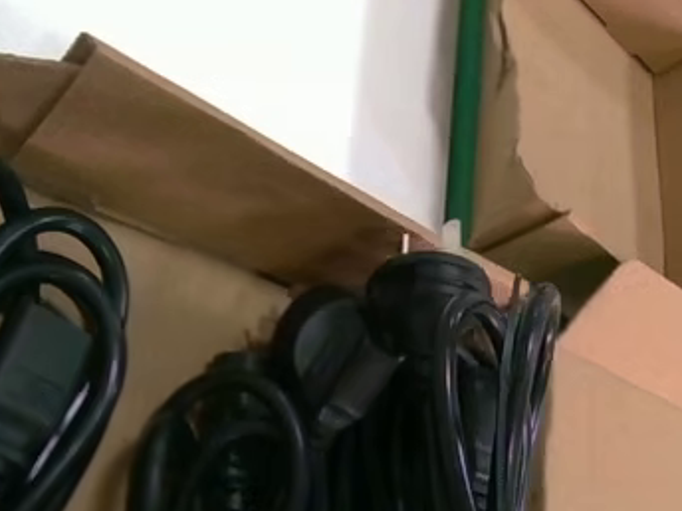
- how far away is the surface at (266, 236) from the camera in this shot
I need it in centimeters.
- 26.0 cm
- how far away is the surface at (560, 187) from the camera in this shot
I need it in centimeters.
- 41.8 cm
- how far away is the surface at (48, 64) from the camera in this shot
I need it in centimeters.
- 19.7 cm
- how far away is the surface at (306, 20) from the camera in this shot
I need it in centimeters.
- 34.3 cm
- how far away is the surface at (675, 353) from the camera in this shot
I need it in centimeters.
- 32.9 cm
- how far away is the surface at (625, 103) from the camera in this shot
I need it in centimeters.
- 50.5 cm
